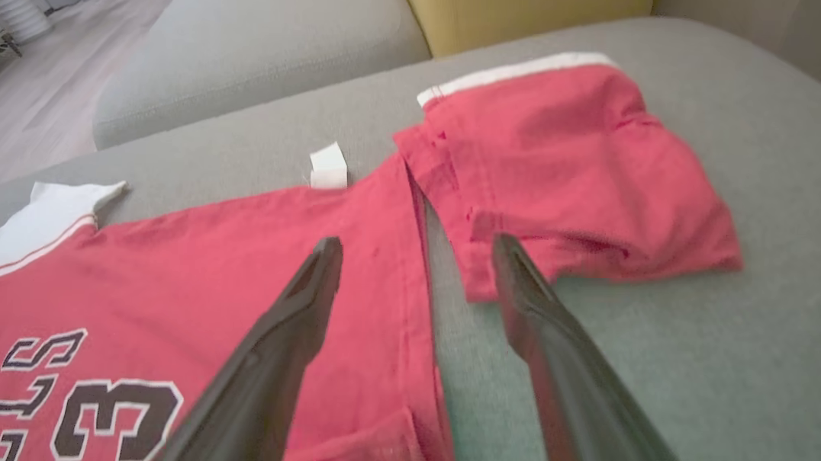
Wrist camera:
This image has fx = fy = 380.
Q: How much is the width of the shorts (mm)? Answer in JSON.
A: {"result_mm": 155}
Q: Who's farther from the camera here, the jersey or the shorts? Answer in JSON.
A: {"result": "jersey"}
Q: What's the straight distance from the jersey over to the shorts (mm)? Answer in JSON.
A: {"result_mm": 220}
